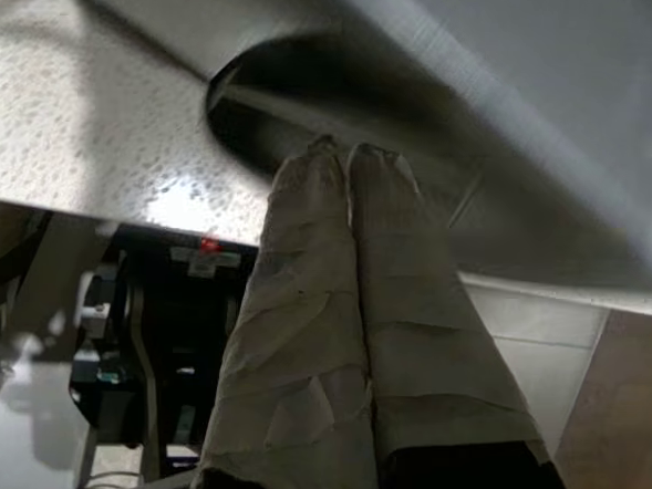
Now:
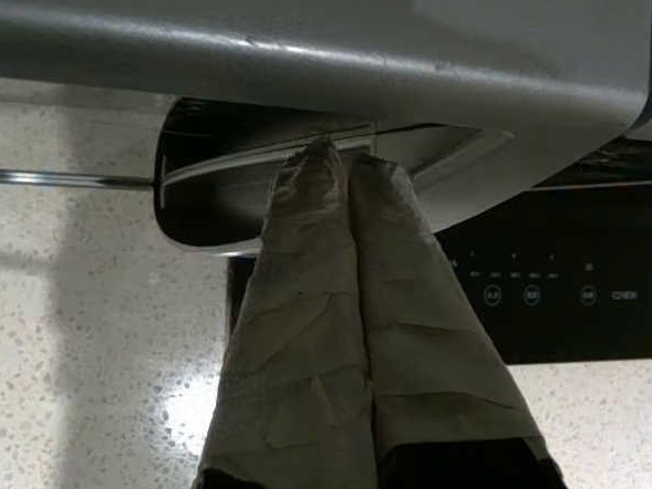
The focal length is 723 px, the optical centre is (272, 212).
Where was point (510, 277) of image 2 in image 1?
hidden
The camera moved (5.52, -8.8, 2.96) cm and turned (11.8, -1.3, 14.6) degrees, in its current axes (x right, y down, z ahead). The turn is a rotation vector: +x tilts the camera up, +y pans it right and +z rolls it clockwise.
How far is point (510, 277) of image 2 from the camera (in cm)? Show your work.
Same point in image 1: hidden, so can't triangulate
Depth: about 45.3 cm
